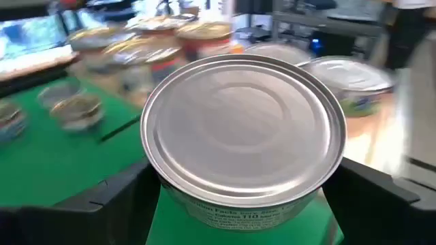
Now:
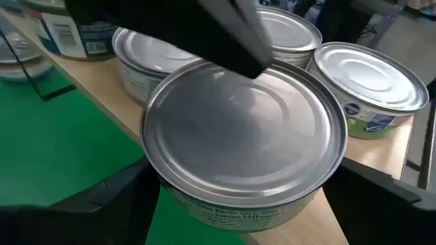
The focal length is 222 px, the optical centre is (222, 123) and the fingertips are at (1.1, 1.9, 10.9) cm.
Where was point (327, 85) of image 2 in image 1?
[323, 82]
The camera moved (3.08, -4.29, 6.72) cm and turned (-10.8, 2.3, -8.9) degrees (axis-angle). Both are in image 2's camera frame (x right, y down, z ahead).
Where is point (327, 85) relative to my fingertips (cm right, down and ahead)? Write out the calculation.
Same point in image 1: (323, 82)
Lens distortion: small
Corrected for the turn = (323, 82) rotated by (10.8, -2.3, 8.9) degrees = (325, 54)
Disparity in y = 54 − 85 = -31 px
Pixels from centre = 54 − 123 = -69 px
Depth = (focal length × move down − pixels from centre × move ahead) / disparity = (222 × (-4.29) − (-69) × 6.72) / (-31) = (-952.38 − (-463.68)) / (-31) = -488.7 / (-31) = 15.8 cm
Right of the camera = (x − centre x) × depth / focal length = (327 − 222) × 15.8 / 222 = 7.5 cm
Down from the camera = (y − centre y) × depth / focal length = (85 − 123) × 15.8 / 222 = -2.7 cm
Offset = (right, down, depth) − fingertips = (7.5, -2.7, 15.8) − (1.1, 1.9, 10.9) = (6.4, -4.6, 4.9) cm
Would the fingertips close on that exact spot? no
